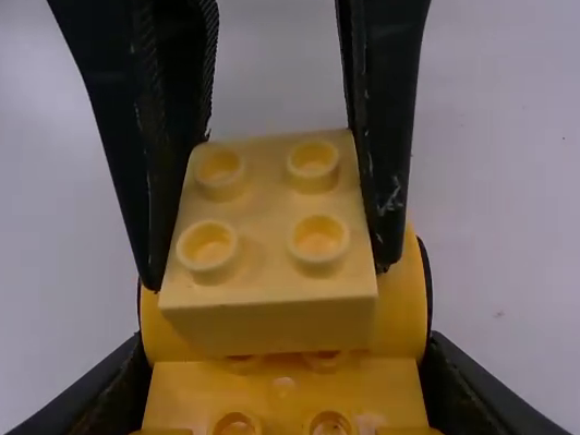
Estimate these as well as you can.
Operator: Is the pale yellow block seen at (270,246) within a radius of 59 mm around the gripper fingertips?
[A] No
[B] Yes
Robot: B
